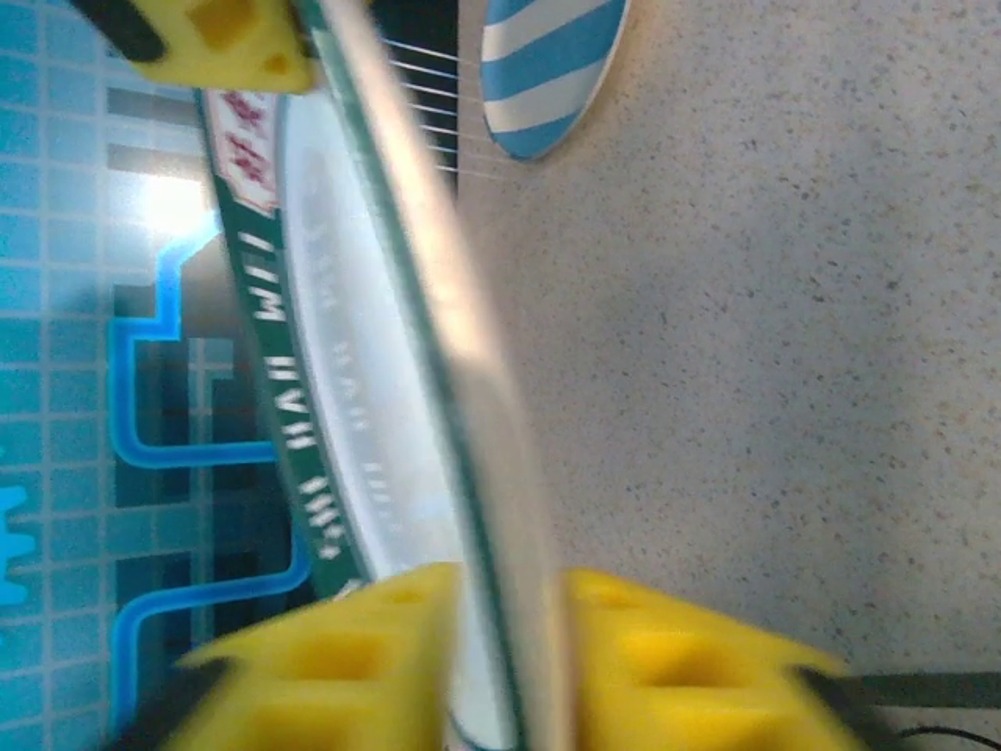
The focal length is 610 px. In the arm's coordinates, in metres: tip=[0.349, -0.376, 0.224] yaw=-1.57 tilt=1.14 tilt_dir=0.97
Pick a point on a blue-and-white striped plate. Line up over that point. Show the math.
Blue-and-white striped plate: pixel (548, 47)
Going straight down, the gripper lands: right of the picture
Gap right in the picture ≈ -0.275 m
Gap up in the picture ≈ 0.296 m
Picture right, in the arm's axes = (cos(yaw), sin(yaw)) = (cos(-1.57), sin(-1.57)) = (0.001, -1.000)
Picture up, in the arm's axes = (-sin(yaw), cos(yaw)) = (1.000, 0.001)
Move = gap right × picture right + gap up × picture up = -0.275 × (0.001, -1.000) + 0.296 × (1.000, 0.001) = (0.296, 0.275) m
New position = tip + move = (0.349, -0.376) + (0.296, 0.275) = (0.645, -0.101) m
Length of the move = √(0.296² + 0.275²) = 0.404 m
Lined up to begin with (within 0.02 m)? 0.404 ≥ 0.02, so no
